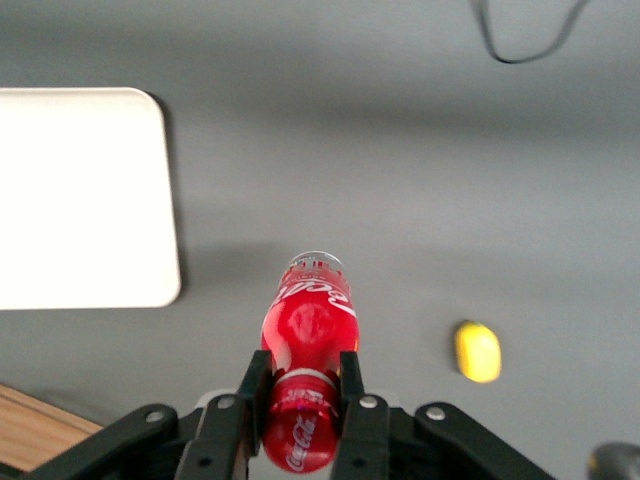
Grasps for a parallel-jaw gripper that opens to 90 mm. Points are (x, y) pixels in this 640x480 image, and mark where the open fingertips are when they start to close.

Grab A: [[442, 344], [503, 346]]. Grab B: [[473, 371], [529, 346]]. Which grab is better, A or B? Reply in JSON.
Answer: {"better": "A", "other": "finger_hits_object"}

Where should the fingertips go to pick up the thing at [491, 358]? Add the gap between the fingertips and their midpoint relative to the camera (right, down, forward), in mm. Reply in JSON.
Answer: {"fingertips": [[449, 370], [497, 325]], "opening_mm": 89, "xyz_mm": [202, 146, 521]}

